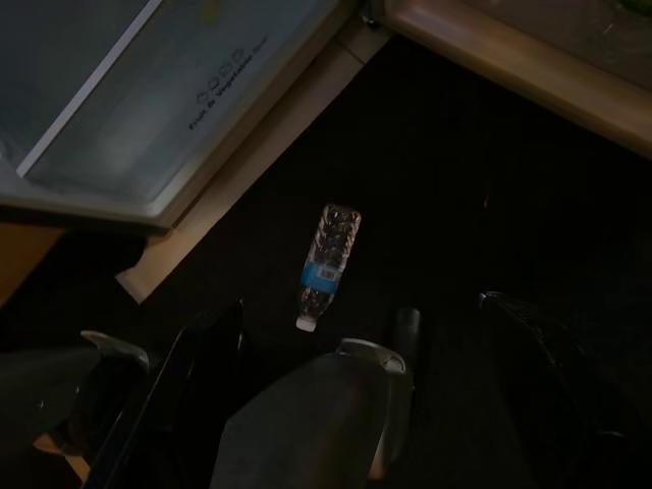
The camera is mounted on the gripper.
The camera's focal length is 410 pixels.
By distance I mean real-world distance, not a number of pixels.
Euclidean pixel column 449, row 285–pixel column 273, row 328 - 28.7 cm
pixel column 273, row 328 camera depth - 66.9 cm
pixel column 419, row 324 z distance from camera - 61.7 cm
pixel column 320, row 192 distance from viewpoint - 65.8 cm
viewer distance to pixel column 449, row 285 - 61.3 cm
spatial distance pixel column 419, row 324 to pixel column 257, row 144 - 39.3 cm
